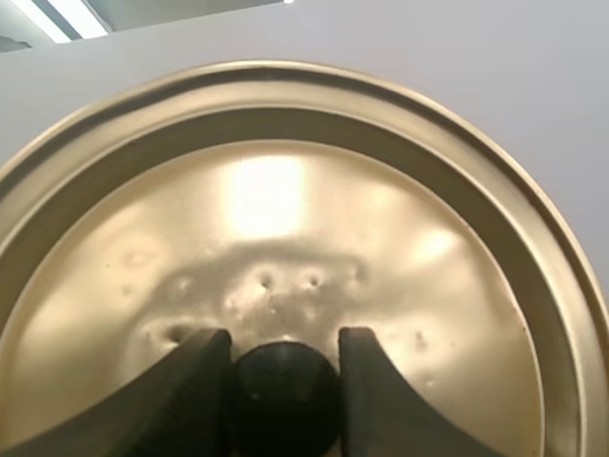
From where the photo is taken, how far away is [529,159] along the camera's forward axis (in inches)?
15.76

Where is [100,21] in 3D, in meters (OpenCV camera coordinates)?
(-0.972, -0.993, 2.814)

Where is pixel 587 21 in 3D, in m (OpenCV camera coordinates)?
(0.223, -0.164, 0.436)

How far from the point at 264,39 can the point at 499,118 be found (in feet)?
0.62

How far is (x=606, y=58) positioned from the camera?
421 millimetres

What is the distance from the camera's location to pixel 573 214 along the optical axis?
0.39 m

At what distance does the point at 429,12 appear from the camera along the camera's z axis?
0.45 m

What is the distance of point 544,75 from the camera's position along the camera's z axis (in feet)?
1.38

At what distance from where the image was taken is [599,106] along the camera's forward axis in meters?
0.41

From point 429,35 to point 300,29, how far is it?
0.10 metres

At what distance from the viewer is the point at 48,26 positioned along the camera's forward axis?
2.63 meters

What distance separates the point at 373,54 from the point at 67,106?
0.761ft

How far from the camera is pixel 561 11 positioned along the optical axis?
1.449 feet

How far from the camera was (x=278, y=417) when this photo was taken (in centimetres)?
12.1

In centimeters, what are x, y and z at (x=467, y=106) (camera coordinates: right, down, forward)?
(12.0, -9.0, 41.8)

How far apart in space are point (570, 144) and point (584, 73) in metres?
0.06
